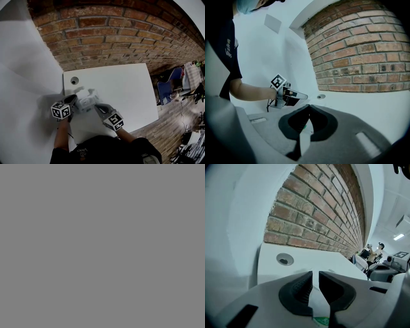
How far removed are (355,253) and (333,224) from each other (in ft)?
7.430

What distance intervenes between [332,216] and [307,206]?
190 mm

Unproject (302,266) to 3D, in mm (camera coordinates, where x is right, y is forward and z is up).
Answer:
(-22, 229, -81)

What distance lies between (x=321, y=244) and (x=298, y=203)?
321 millimetres

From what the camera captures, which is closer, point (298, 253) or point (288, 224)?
point (288, 224)

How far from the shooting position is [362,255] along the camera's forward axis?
2.407m

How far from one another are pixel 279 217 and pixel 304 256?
8.31 inches

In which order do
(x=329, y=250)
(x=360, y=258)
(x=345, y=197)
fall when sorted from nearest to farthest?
(x=345, y=197)
(x=329, y=250)
(x=360, y=258)

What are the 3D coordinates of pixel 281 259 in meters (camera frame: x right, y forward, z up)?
(-0.097, 0.207, -0.050)

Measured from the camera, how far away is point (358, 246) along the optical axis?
1.629m

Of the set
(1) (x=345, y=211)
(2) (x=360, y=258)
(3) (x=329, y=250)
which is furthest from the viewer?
(2) (x=360, y=258)

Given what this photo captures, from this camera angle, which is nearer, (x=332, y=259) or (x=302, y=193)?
(x=302, y=193)

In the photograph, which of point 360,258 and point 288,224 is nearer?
point 288,224

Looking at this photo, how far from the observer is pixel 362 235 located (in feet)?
3.803

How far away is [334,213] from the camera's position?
12.81 inches

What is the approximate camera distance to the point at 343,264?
44.0 centimetres

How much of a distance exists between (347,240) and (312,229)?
644 millimetres

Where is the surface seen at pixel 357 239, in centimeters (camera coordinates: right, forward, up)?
(106.0, 98.6, 13.5)

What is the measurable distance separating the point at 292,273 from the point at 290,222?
0.204 metres

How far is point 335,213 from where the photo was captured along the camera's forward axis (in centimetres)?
33.2

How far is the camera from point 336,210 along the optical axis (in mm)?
321

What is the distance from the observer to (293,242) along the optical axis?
1.018 feet

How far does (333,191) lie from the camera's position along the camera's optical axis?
0.232 metres
